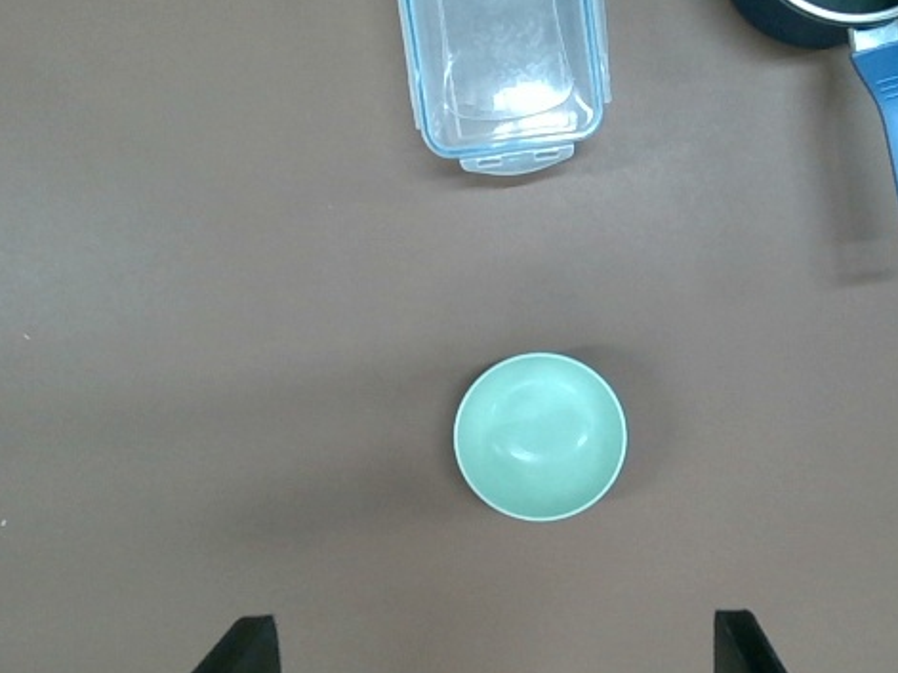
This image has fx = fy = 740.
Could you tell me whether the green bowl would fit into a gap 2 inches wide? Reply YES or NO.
NO

